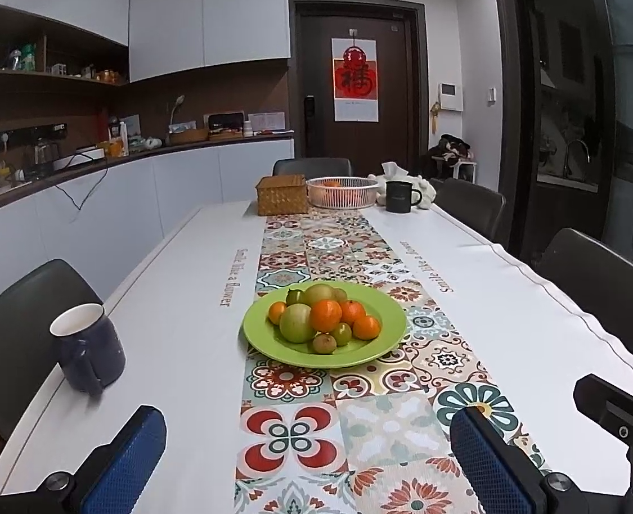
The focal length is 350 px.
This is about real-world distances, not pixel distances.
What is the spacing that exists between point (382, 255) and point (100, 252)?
4.007 feet

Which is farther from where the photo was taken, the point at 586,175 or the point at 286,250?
the point at 586,175

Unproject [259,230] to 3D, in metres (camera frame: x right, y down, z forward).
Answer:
(-0.156, -0.075, 0.938)

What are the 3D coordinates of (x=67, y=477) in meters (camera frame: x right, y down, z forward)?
(-0.063, 0.052, 0.057)

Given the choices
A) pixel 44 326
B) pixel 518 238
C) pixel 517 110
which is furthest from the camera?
pixel 518 238

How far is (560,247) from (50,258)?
1488mm

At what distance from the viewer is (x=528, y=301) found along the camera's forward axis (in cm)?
53.1

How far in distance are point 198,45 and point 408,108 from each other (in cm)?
155.9

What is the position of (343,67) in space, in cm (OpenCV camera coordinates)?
(20.4, -142.8, 230.5)

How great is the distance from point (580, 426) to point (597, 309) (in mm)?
329

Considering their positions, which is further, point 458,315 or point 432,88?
point 432,88

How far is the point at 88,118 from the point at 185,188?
86.9cm

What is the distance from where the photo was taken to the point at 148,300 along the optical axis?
0.566 m

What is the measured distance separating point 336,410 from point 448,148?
228.6 cm

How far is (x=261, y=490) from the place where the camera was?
0.234 meters

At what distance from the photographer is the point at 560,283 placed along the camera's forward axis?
22.93 inches

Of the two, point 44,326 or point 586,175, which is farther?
point 586,175

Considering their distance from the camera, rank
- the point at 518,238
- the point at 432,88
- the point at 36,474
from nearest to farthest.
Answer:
the point at 36,474
the point at 518,238
the point at 432,88

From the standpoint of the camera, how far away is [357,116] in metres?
2.445

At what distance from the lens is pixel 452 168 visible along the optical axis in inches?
84.90

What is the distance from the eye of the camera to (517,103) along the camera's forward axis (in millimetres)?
1678

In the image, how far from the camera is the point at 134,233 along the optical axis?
1.656 m

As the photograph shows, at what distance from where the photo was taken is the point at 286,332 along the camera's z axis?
1.368ft
